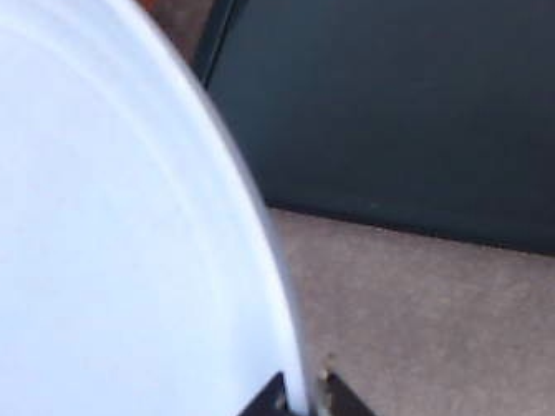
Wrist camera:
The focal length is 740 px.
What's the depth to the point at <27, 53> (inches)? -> 6.1 in
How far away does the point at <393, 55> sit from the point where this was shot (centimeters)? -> 40.5 cm
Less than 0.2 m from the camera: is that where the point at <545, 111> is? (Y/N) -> N
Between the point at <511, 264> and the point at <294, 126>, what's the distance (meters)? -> 0.138 m
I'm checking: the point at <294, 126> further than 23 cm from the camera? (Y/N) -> Y
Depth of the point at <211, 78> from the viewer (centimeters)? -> 43.9 cm
